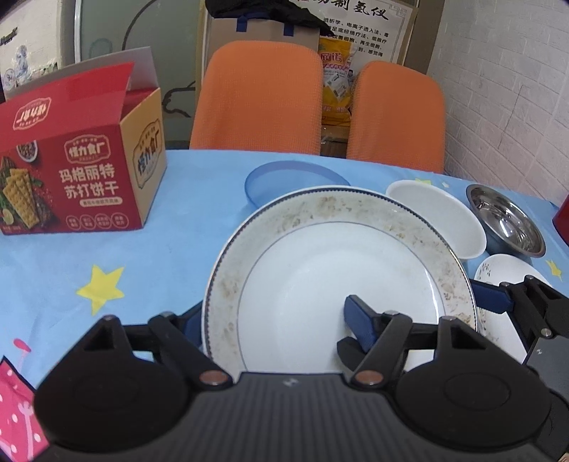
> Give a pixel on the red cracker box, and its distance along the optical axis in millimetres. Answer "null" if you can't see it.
column 78, row 178, 169 mm
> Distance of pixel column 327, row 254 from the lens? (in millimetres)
172 mm
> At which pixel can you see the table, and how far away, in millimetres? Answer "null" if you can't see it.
column 107, row 270, 185 mm
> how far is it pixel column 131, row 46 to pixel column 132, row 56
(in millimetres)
1169 mm
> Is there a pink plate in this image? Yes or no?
no
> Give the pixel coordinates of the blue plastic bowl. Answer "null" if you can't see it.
column 274, row 178
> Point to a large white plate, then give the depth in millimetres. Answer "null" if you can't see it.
column 341, row 270, 169 mm
